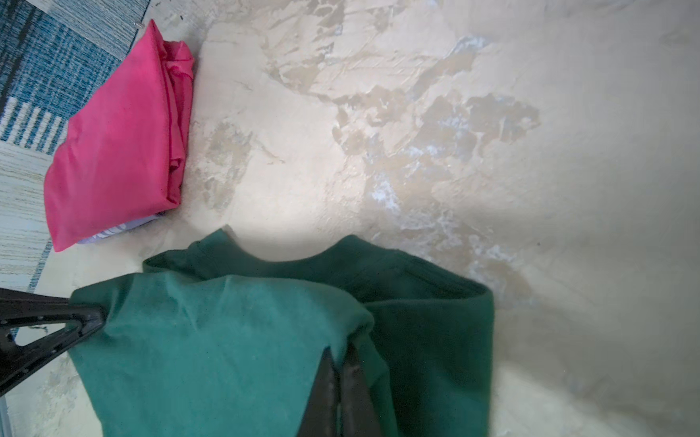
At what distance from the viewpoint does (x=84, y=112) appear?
367 millimetres

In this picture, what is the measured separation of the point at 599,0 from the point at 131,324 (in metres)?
0.345

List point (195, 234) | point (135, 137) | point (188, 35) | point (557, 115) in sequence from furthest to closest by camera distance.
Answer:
point (188, 35) → point (135, 137) → point (195, 234) → point (557, 115)

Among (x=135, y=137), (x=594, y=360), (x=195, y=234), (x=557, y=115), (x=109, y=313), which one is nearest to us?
(x=594, y=360)

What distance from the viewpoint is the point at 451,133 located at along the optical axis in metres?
0.162

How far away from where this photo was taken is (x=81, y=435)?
0.278m

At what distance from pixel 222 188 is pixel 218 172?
0.80 inches

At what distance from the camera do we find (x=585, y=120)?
0.134 meters

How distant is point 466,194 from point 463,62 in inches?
3.14

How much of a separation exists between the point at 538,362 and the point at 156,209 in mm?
331

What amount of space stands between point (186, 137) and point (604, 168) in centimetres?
35.6

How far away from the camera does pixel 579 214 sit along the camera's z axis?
128mm

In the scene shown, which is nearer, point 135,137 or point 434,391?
point 434,391

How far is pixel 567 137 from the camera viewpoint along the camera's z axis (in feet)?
0.445

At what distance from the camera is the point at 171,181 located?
0.278 meters

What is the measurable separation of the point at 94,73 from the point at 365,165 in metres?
0.618

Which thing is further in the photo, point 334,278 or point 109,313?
point 109,313

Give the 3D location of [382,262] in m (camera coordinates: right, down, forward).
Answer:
(0.018, 0.024, 0.156)

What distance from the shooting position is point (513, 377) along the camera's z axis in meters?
0.126

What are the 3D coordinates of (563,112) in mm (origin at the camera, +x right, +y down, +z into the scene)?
(107, -50, 139)

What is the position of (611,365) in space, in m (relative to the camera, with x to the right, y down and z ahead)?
(0.105, 0.055, 0.113)

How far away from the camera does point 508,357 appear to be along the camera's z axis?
0.128 meters

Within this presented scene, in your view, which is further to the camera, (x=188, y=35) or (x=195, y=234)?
(x=188, y=35)
